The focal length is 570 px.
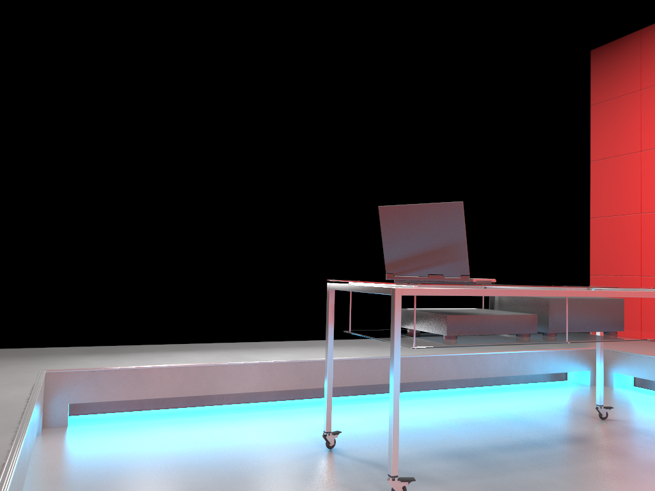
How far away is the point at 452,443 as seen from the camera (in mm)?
2432

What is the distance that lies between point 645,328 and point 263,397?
3140 mm

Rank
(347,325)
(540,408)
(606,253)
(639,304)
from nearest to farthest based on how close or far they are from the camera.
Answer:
(540,408), (347,325), (639,304), (606,253)

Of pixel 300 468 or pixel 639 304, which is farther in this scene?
pixel 639 304

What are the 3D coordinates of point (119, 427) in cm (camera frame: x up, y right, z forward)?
(-82, -94, 255)

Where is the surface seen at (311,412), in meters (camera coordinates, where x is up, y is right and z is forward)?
(-0.86, -0.08, 2.90)

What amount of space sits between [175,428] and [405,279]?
4.16ft

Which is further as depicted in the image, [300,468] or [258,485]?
[300,468]

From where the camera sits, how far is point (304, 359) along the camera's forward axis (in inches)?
119

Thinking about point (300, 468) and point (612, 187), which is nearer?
point (300, 468)

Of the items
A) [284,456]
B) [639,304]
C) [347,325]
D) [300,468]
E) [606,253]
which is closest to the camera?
[300,468]

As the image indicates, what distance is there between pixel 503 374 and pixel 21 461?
110 inches

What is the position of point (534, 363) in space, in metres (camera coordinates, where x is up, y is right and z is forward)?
(-0.76, 1.32, 3.63)

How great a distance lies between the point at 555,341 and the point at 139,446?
168cm

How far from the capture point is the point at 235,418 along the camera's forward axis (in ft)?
9.02

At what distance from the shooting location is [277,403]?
3094 millimetres

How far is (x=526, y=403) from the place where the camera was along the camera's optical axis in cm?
323

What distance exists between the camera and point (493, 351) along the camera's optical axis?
3.56 meters

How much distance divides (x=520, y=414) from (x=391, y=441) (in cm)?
143

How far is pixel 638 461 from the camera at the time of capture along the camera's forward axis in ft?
7.37

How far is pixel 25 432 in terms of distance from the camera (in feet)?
5.17

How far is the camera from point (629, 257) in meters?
4.60

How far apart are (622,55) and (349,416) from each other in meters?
3.89
